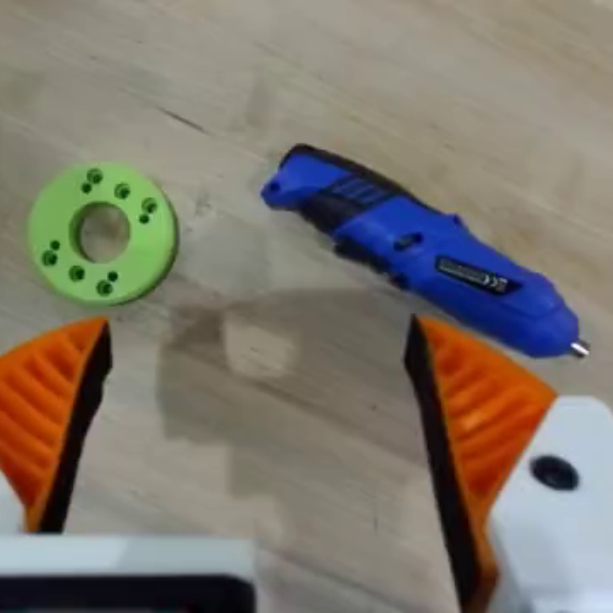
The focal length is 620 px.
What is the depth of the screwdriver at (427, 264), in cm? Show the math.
Physical size ≈ 4.5 cm
Edge pixels: (413, 292), (455, 214)
Size in the image = √((455 - 413)² + (292 - 214)²) = 89 px
Depth = focal length × physical size / size in the image = 620 × 4.5 / 89 = 31.3 cm
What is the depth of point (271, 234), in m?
0.373
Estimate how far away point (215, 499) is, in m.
0.370
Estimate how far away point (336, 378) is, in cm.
36.9
